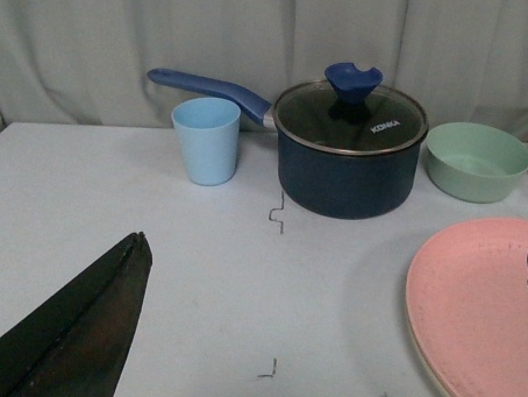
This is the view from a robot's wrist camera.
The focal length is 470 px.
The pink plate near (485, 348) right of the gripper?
Yes.
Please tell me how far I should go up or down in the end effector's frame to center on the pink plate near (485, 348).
Down: 9.9 in.
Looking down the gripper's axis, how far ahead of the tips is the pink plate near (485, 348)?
Roughly 6.0 in.
